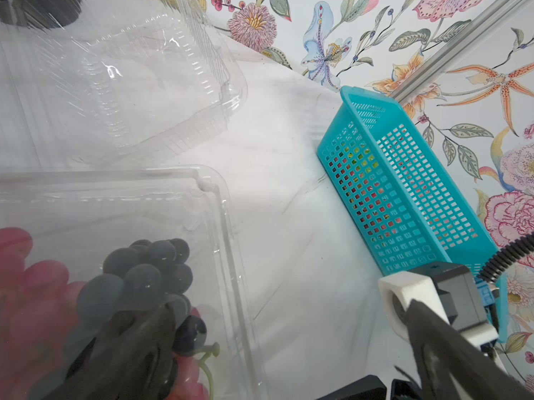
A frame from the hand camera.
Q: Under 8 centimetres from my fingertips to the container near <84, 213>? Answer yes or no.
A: No
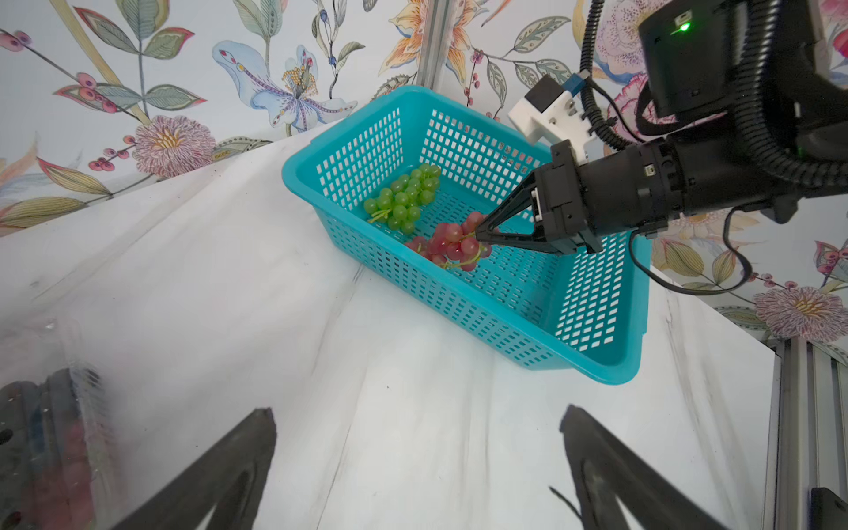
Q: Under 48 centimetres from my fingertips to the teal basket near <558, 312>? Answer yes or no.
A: Yes
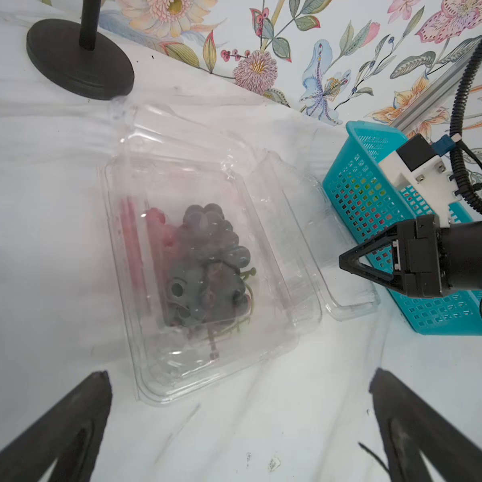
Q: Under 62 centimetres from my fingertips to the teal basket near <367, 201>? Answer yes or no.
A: Yes
